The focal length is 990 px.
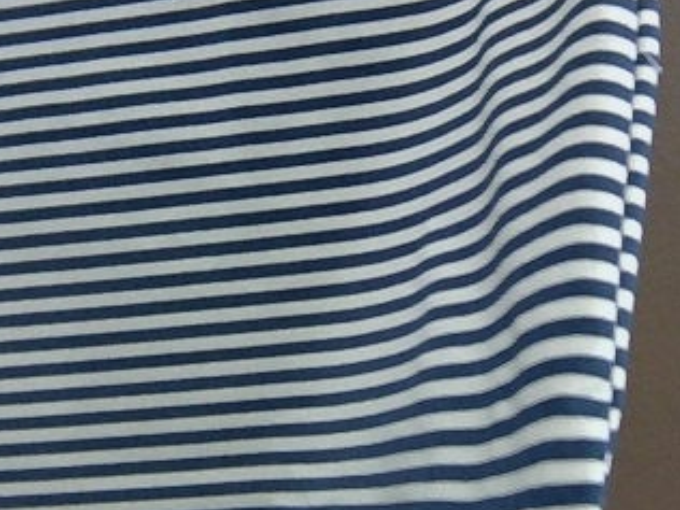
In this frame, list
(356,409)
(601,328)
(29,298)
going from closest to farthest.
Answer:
(601,328), (356,409), (29,298)

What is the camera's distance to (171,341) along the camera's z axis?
0.699ft

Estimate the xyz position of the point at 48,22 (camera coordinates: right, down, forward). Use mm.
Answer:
(-64, -52, 228)

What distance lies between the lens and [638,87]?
17.3 centimetres

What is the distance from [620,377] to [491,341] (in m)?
0.036

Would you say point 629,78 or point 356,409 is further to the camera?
point 356,409

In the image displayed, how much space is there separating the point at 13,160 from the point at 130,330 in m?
0.046

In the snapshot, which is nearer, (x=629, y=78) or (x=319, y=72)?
(x=629, y=78)

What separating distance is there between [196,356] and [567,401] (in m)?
0.084

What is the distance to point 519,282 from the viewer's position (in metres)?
0.176

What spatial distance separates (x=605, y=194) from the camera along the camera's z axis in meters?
0.167

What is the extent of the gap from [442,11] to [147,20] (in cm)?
6.5

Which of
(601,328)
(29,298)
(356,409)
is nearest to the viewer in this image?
(601,328)

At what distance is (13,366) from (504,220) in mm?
110

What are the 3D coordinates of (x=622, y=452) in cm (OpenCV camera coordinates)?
(6.4, 4.5, 22.1)

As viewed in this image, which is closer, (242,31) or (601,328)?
(601,328)

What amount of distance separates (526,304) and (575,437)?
2.7 centimetres

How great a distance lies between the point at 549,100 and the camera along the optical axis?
179 mm

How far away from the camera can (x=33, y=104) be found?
22.6 cm

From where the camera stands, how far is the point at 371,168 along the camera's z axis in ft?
0.684

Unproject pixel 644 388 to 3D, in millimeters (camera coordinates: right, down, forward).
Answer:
(69, 30, 220)

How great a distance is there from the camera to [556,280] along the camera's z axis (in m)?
0.169

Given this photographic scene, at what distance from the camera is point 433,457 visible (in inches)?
7.33
